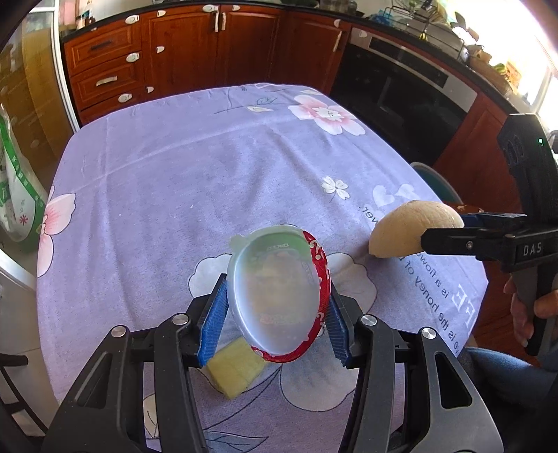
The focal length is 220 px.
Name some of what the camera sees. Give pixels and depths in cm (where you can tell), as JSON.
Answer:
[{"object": "foil lid", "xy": [279, 296], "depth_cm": 10.9}, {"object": "purple flowered tablecloth", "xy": [174, 174], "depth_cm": 22.9}, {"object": "oven", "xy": [401, 90], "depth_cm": 58.2}, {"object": "green-and-white bag", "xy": [17, 195]}, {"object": "pale yellow scrap", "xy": [237, 366], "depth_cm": 12.8}]

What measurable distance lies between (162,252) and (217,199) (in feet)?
0.260

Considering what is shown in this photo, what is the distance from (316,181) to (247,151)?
9.8 centimetres

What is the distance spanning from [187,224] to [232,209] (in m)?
0.048

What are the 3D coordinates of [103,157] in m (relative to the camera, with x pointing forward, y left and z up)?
(0.231, 0.249, 0.102)

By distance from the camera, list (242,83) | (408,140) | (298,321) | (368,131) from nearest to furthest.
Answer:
1. (298,321)
2. (368,131)
3. (408,140)
4. (242,83)

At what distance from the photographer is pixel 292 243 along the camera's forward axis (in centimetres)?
11.7

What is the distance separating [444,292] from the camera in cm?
19.3

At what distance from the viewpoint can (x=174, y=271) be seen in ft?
0.550

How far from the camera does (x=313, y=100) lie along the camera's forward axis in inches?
16.32

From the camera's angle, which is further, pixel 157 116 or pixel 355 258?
pixel 157 116

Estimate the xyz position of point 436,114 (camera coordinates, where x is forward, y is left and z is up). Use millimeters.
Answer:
(504, -569, 389)

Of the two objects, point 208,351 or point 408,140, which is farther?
point 408,140

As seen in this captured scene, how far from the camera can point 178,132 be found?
27.7cm

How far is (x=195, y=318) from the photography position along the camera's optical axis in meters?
0.081

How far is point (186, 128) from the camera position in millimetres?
285

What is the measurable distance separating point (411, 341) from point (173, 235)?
19.7cm

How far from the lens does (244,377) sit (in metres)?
0.122
